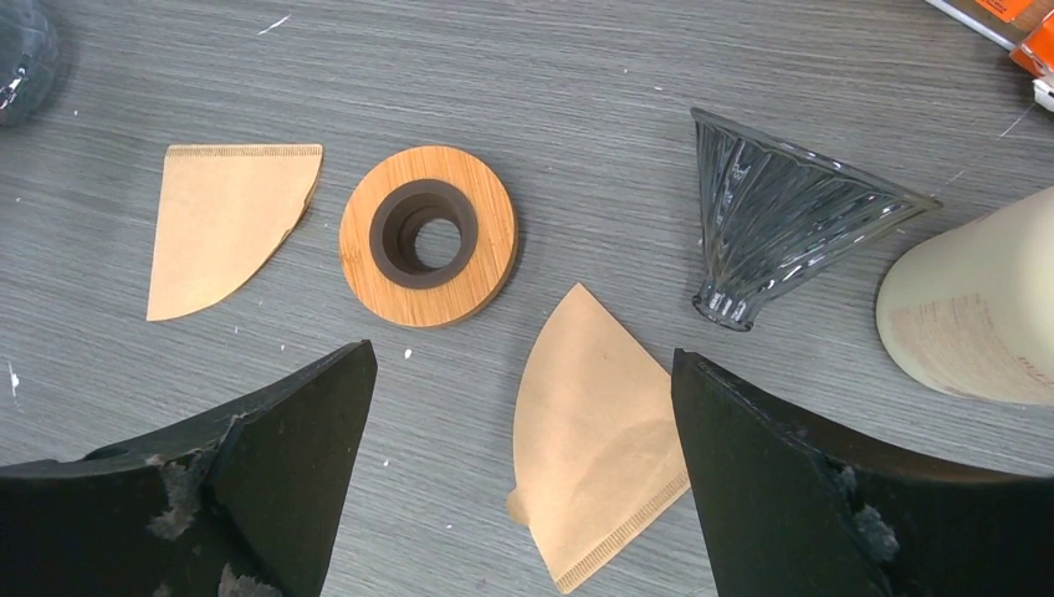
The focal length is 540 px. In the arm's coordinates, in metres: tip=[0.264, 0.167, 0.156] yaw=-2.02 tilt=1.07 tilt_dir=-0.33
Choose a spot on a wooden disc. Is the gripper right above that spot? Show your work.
Wooden disc: pixel (423, 297)
Spot straight below the gripper: (580, 377)
Offset right in the image ≈ -0.079 m
Offset up in the image ≈ 0.041 m
Image right, in the arm's axes = (cos(yaw), sin(yaw)) = (cos(-2.02), sin(-2.02)) = (-0.434, -0.901)
Image up, in the arm's axes = (-sin(yaw), cos(yaw)) = (0.901, -0.434)
Move = offset right · image right + offset up · image up = -0.079 · (-0.434, -0.901) + 0.041 · (0.901, -0.434) = (0.071, 0.053) m
Target = tip + move = (0.264, 0.167) + (0.071, 0.053) = (0.335, 0.220) m
Distance to move = √(0.071² + 0.053²) = 0.089 m
Lined up (within 0.02 m)? 0.089 ≥ 0.02, so no
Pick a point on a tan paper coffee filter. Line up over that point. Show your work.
Tan paper coffee filter: pixel (598, 459)
Spot straight below the gripper: (580, 377)
Offset right in the image ≈ 0.009 m
Offset up in the image ≈ -0.042 m
Image right, in the arm's axes = (cos(yaw), sin(yaw)) = (cos(-2.02), sin(-2.02)) = (-0.434, -0.901)
Image up, in the arm's axes = (-sin(yaw), cos(yaw)) = (0.901, -0.434)
Move = offset right · image right + offset up · image up = 0.009 · (-0.434, -0.901) + (-0.042) · (0.901, -0.434) = (-0.042, 0.010) m
Target = tip + move = (0.264, 0.167) + (-0.042, 0.010) = (0.222, 0.177) m
Distance to move = √((-0.042)² + 0.010²) = 0.043 m
Lined up before the move (within 0.02 m)? 0.043 ≥ 0.02, so no
